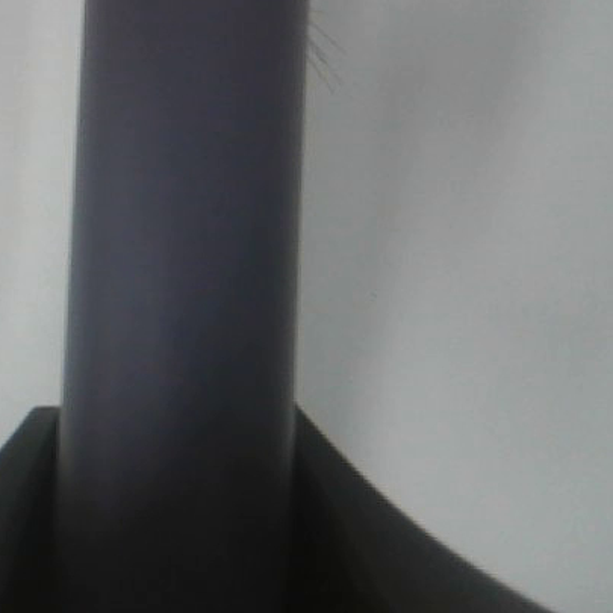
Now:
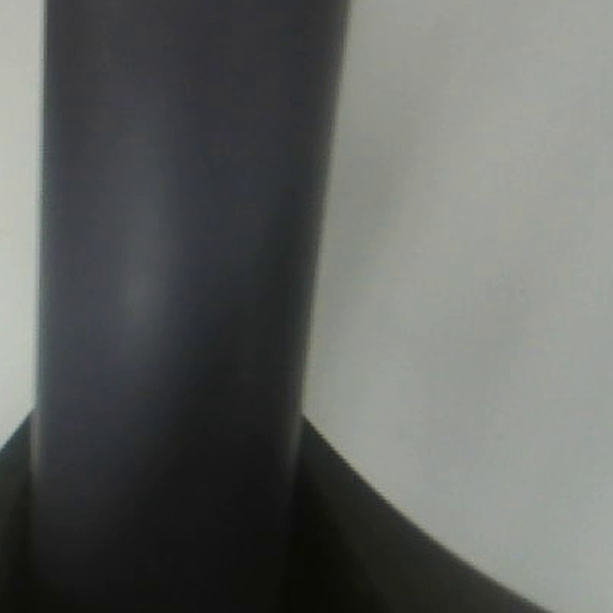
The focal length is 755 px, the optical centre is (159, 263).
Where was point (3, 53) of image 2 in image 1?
out of view
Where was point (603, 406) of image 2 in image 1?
[457, 300]
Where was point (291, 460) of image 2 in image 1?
on the gripper
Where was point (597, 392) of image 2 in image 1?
[445, 284]
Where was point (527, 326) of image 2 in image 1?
[330, 217]
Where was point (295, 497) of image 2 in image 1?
on the gripper
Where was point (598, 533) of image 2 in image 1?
[491, 464]
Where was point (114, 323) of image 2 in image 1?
moved
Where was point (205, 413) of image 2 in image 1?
moved
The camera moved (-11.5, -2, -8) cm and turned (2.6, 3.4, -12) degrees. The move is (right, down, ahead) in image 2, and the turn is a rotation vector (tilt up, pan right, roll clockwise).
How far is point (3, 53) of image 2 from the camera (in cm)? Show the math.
Same point in image 1: out of view, so can't triangulate
Depth by eye ≈ 29.8 cm
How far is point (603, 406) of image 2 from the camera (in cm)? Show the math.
Same point in image 1: (457, 300)
Lens distortion: small
Corrected for the turn = (457, 300) rotated by (-2.6, -3.4, 12) degrees = (391, 389)
Parallax in x = 391 − 603 = -212 px
Pixels from centre = 391 − 159 = 232 px
Depth = (focal length × move right − pixels from centre × move ahead) ÷ parallax = (755 × (-11.5) − 232 × (-8)) ÷ (-212) = (-8682.5 − (-1856)) ÷ (-212) = -6826.5 ÷ (-212) = 32.2 cm
